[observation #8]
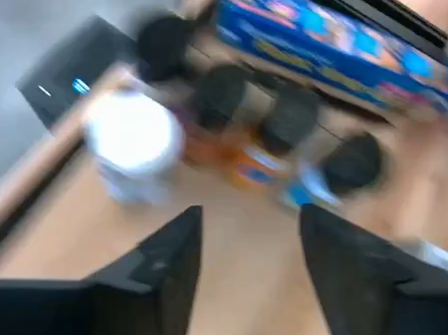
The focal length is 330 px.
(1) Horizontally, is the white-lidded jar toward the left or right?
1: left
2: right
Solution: 1: left
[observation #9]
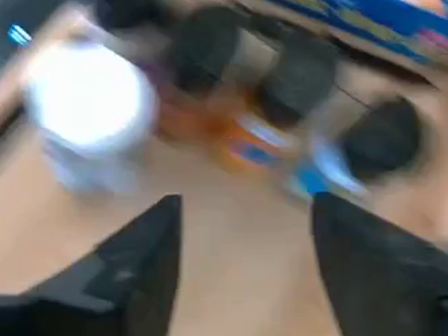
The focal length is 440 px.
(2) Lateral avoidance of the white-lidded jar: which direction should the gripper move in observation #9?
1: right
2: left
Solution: 1: right
